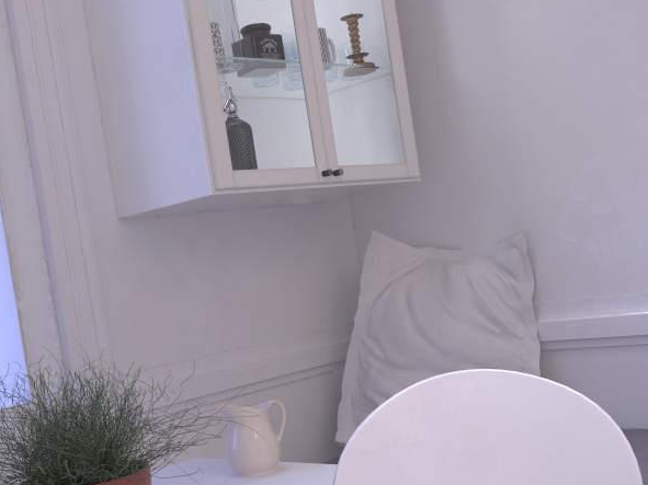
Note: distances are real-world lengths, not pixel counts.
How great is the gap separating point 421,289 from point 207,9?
1.06 meters

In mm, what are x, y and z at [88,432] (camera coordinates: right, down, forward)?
(-404, 326, 1634)

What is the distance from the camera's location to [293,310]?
3.00 m

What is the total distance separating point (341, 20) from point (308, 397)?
3.71 feet

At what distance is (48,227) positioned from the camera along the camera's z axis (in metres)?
2.41

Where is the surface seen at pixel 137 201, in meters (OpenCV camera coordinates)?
(-0.48, -0.10, 2.50)

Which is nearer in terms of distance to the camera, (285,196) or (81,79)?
(81,79)

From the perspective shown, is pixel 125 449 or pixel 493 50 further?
pixel 493 50

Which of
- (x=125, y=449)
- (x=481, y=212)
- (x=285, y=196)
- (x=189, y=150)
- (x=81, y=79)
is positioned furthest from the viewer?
(x=481, y=212)

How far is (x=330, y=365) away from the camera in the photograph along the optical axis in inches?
121

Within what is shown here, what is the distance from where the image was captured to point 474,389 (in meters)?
1.44

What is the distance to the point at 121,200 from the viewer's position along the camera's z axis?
255cm

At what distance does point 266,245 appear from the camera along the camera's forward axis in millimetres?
2954

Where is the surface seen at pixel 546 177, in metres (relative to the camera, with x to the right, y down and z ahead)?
(0.62, -0.18, 2.77)

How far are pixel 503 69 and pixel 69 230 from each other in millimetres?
1305

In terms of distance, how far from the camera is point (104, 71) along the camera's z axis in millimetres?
2545

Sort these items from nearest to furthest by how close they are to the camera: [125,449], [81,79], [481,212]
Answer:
[125,449], [81,79], [481,212]

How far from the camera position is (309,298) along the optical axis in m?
3.06

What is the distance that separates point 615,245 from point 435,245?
0.59 m

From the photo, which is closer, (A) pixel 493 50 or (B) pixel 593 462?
(B) pixel 593 462

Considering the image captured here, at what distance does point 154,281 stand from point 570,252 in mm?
1156

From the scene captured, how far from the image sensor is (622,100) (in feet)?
8.56

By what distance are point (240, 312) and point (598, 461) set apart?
5.21 ft
